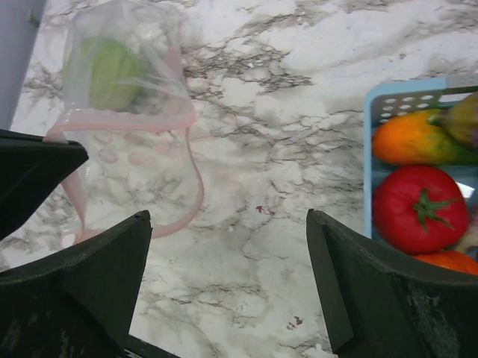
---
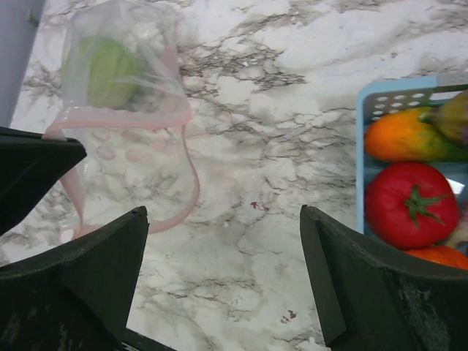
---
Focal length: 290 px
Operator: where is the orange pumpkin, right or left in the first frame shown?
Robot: right
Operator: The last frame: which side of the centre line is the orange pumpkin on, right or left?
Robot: right
